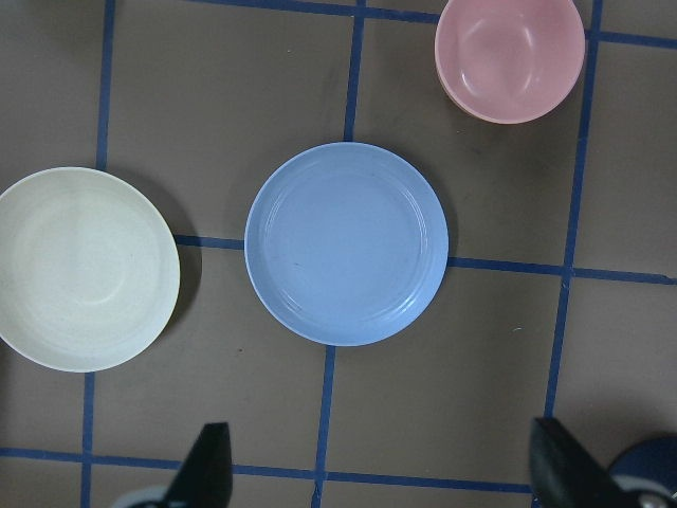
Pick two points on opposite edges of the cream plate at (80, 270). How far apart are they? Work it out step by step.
Real size ≈ 20.0 cm
Endpoints: (90, 168), (90, 372)
Apparent size = 372 − 168 = 204 px
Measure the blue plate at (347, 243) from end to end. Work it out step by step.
Real size ≈ 20.3 cm
Endpoints: (300, 335), (392, 153)
Apparent size = √((392 − 300)² + (335 − 153)²) = 204 px
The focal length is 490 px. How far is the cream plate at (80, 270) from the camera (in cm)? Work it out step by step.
Depth = focal length × real size ÷ apparent size = 490 × 20.0 ÷ 204 = 48.0 cm
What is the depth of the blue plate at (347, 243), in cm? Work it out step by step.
Depth = focal length × real size ÷ apparent size = 490 × 20.3 ÷ 204 = 48.8 cm
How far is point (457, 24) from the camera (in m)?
0.470
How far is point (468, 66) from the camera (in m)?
0.486
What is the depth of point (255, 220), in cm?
48.6
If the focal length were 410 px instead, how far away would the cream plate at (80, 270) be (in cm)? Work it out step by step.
Depth = focal length × real size ÷ apparent size = 410 × 20.0 ÷ 204 = 40.2 cm
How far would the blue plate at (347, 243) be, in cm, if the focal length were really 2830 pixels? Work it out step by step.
Depth = focal length × real size ÷ apparent size = 2830 × 20.3 ÷ 204 = 281.6 cm
